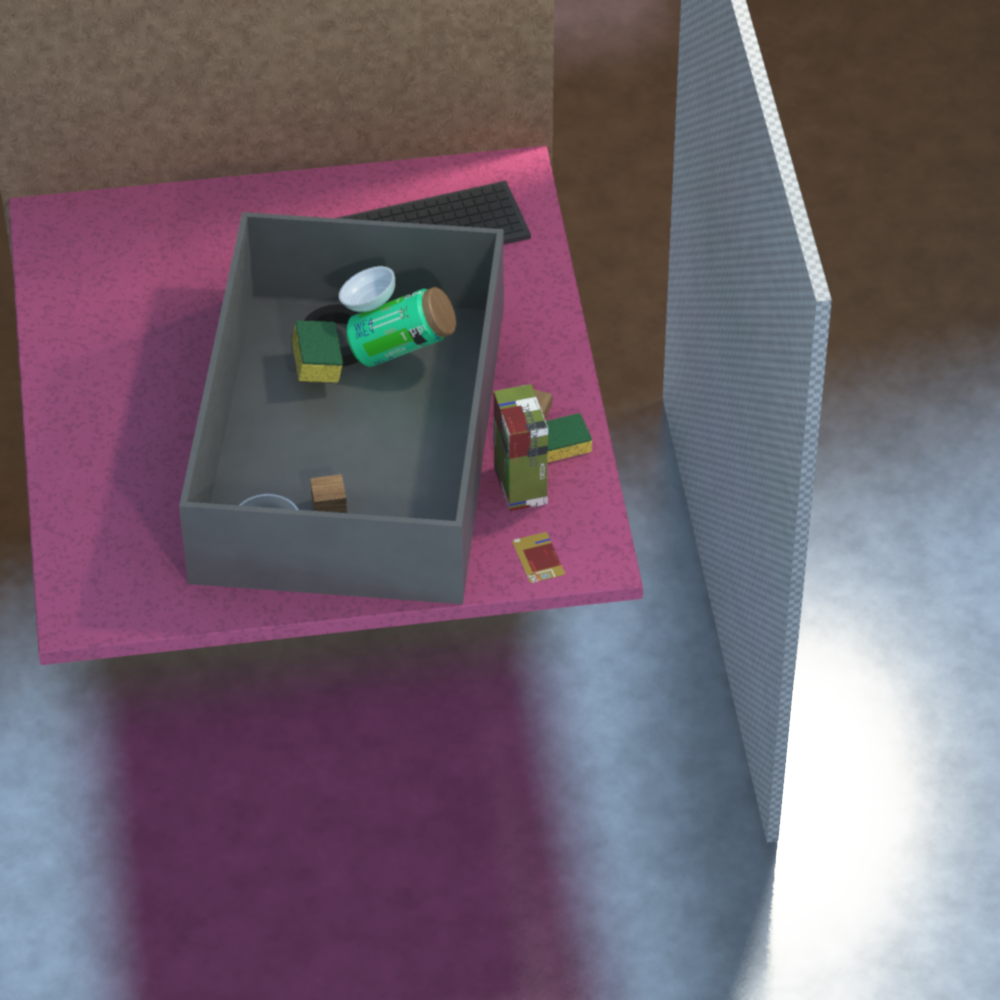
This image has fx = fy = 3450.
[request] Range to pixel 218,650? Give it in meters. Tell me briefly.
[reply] Looks like 5.74m.
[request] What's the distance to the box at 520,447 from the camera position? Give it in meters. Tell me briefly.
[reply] Roughly 4.97m from the viewpoint.
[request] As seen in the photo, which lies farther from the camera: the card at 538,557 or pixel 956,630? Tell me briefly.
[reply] I'd go with pixel 956,630.
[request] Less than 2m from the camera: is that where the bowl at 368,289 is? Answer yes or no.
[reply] No
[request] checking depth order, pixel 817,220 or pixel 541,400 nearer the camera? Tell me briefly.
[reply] Pixel 541,400 sits closer.
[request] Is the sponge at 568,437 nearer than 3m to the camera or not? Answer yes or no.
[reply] No
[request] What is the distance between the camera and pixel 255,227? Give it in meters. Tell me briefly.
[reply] I'd estimate 5.26m.
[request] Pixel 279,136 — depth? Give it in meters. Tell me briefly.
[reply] Around 5.50m.
